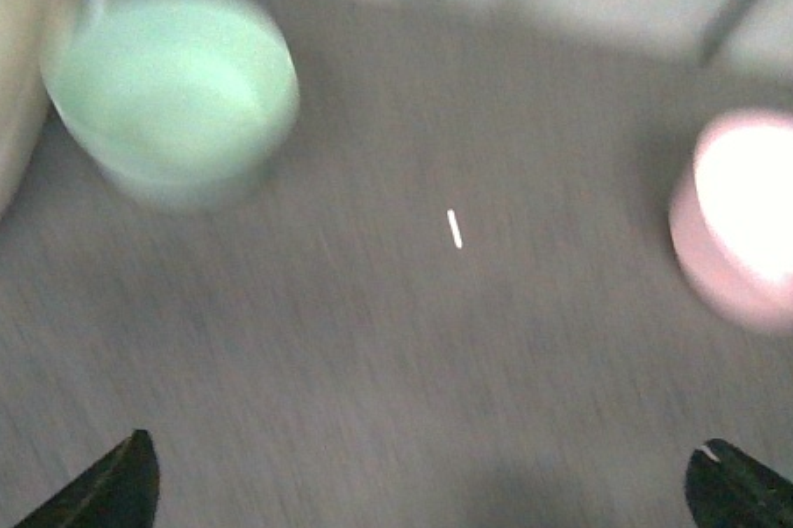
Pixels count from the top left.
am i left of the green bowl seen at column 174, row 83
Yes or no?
No
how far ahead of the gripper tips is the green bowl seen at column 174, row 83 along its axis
32.4 centimeters
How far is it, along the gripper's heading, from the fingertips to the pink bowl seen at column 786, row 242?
30.4 centimeters
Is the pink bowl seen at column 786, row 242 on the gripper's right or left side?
Right
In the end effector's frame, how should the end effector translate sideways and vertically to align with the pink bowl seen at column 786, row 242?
25.0 centimeters right, 10.2 centimeters down
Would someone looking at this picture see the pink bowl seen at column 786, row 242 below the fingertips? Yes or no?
No
